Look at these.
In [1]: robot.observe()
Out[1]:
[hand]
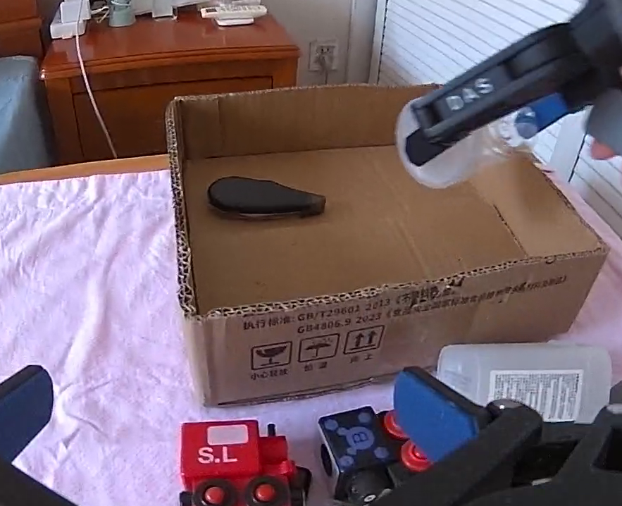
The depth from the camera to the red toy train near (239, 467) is twenty-one centimetres.
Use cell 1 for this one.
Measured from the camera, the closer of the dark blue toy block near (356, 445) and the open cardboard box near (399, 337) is the dark blue toy block.
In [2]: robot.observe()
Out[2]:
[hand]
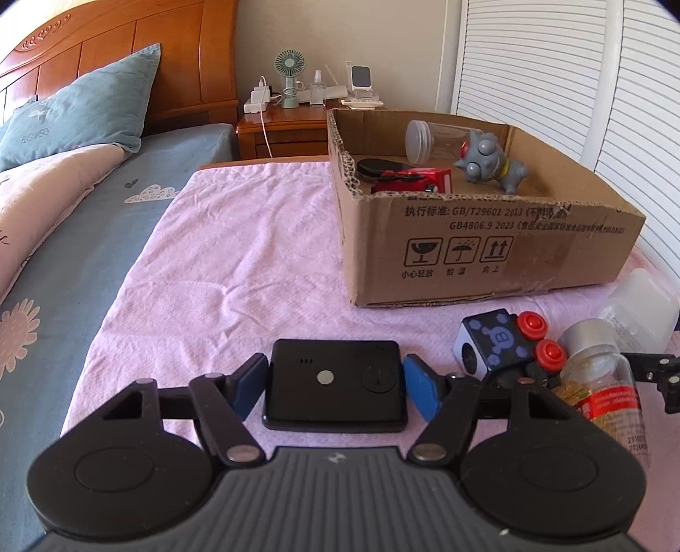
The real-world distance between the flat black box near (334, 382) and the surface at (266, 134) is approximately eighty-one centimetres.
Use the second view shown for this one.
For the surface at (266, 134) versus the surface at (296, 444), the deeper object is the surface at (266, 134).
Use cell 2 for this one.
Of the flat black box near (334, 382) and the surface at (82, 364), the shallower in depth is the flat black box near (334, 382).
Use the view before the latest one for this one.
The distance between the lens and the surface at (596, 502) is six centimetres.
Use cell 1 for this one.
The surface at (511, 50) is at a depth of twenty centimetres.
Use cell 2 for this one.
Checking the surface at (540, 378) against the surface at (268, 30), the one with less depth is the surface at (540, 378).
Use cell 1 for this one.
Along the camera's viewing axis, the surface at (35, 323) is thirty centimetres out.
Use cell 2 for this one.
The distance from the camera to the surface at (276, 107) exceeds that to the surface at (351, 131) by fifty-eight centimetres.
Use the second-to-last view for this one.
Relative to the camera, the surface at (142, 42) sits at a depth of eighty-eight centimetres.
